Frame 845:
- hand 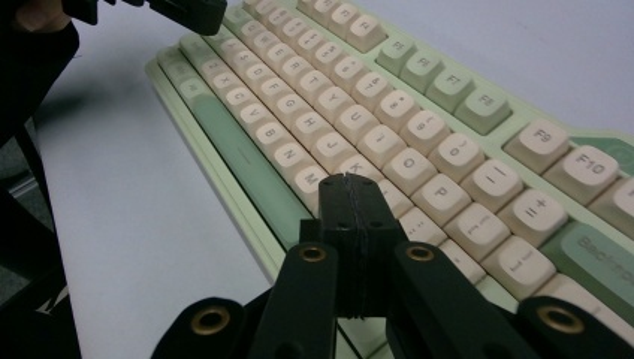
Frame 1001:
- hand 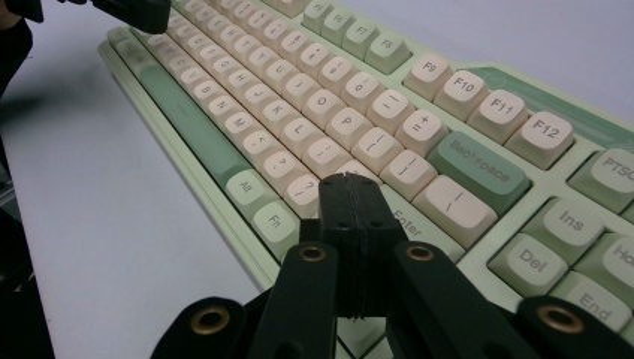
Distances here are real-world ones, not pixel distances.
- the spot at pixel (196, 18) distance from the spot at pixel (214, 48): 45mm
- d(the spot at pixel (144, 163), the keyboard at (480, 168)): 192mm
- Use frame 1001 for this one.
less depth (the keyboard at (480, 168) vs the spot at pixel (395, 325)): The spot at pixel (395, 325)
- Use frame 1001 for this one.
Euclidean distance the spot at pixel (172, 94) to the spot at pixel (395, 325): 182mm
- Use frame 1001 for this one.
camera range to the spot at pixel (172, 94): 194mm
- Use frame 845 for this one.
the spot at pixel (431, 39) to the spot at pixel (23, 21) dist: 260mm
